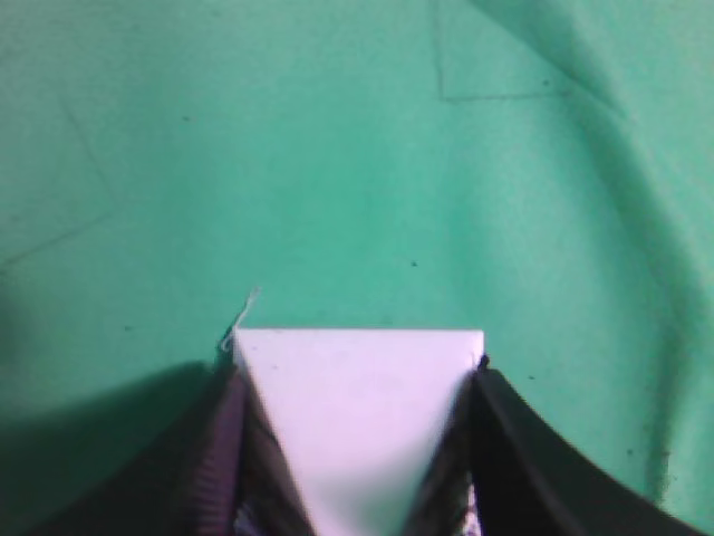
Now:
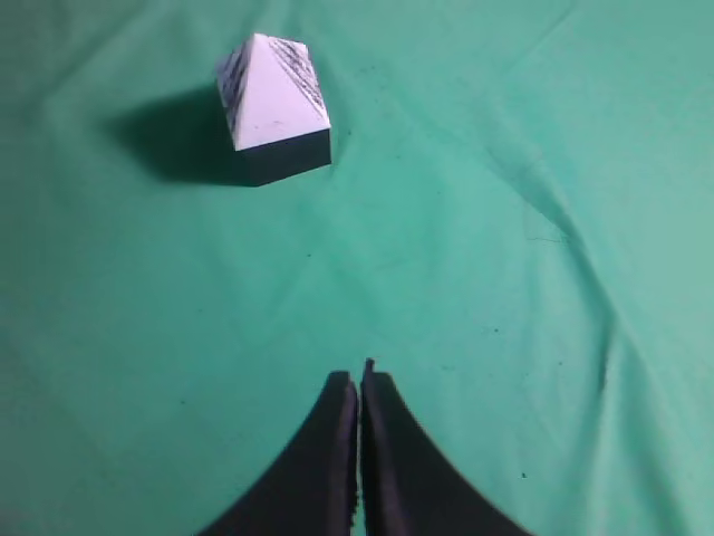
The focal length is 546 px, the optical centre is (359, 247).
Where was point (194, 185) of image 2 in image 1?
out of view
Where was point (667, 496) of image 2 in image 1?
out of view
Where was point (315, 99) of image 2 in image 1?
out of view
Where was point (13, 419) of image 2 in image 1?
out of view
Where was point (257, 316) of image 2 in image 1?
out of view
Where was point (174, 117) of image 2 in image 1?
out of view
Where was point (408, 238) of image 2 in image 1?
[114, 150]
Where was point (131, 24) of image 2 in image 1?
out of view
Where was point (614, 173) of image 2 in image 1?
out of view
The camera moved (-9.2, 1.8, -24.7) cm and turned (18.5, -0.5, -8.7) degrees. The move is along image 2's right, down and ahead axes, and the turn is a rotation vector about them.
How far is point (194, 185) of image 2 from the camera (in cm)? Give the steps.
Same point in image 1: out of view, so can't triangulate
Depth ≈ 39.0 cm
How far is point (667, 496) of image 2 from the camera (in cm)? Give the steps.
Same point in image 1: out of view, so can't triangulate
Depth ≈ 34.5 cm
